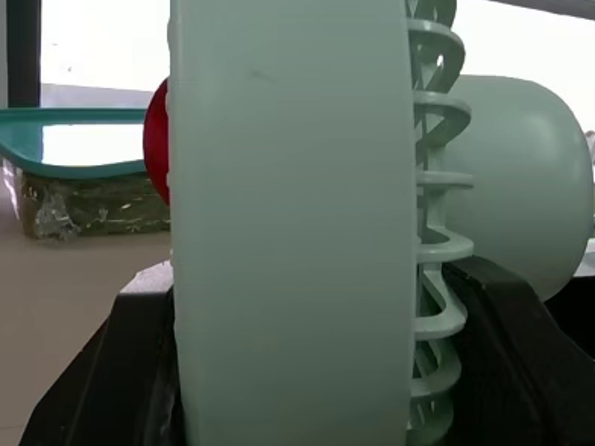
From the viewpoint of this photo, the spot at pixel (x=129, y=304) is 2.9in away.
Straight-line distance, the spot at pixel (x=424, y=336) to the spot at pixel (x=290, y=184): 0.9in.
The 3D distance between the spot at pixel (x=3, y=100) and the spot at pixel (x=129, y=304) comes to 27.0in.
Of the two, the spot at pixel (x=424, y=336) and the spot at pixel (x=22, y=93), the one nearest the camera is the spot at pixel (x=424, y=336).
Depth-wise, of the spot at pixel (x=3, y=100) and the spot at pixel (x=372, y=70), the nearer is the spot at pixel (x=372, y=70).
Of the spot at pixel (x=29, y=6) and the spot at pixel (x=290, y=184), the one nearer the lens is the spot at pixel (x=290, y=184).
